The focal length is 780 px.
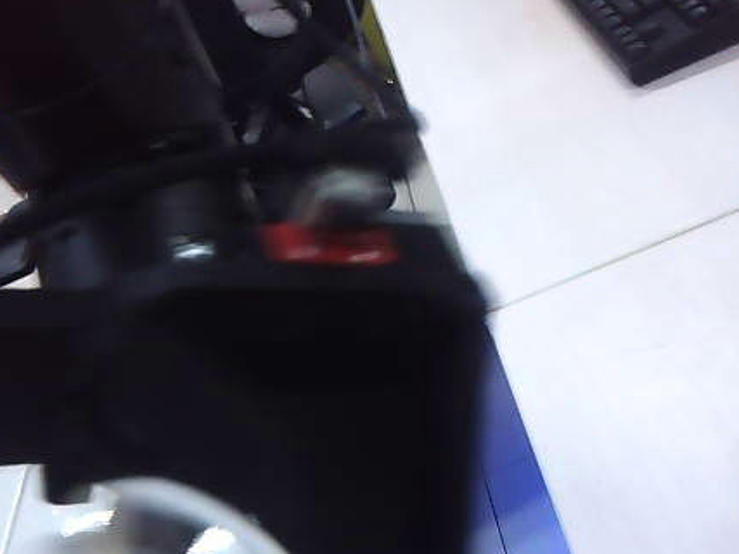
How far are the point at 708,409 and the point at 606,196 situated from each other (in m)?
0.225

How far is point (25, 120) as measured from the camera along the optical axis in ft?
0.587

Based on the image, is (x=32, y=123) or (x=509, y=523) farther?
(x=509, y=523)

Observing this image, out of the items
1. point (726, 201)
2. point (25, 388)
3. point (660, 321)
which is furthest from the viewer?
point (726, 201)

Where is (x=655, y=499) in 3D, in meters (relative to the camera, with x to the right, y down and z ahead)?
(0.155, 0.121, 0.415)

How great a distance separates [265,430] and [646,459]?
364 millimetres

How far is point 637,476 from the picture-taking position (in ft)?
1.408

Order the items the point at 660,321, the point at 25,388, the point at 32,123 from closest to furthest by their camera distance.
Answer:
the point at 25,388, the point at 32,123, the point at 660,321

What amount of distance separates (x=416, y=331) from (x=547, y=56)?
0.750 m

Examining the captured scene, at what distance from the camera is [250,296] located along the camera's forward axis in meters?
0.114

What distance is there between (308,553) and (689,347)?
1.357 feet

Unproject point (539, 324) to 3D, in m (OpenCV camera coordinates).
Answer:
(0.119, 0.033, 0.547)

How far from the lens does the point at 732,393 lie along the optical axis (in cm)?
44.2

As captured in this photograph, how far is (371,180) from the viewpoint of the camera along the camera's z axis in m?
0.126

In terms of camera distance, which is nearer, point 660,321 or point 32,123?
point 32,123

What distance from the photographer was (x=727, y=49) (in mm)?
691

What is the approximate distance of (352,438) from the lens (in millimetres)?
130

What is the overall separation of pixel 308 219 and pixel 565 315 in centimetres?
44.5

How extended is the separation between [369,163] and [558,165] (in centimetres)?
57.7

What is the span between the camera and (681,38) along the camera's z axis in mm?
681

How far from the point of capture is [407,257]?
0.129 meters

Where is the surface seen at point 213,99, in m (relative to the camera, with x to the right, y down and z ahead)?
(-0.042, -0.047, 0.217)

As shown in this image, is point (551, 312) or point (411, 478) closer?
point (411, 478)
